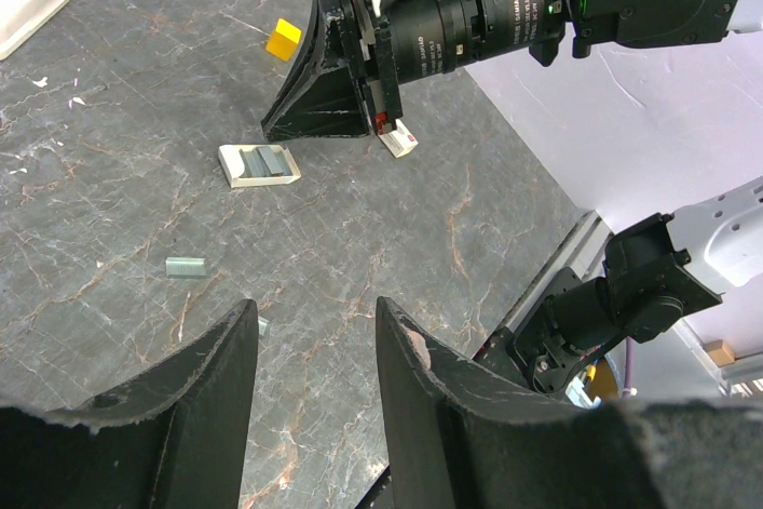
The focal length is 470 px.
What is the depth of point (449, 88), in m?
0.66
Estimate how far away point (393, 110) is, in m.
0.31
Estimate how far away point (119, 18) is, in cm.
38.4
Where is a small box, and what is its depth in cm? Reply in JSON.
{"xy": [719, 351], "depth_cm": 68.2}
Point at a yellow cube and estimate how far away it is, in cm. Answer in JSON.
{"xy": [284, 41], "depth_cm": 46.0}
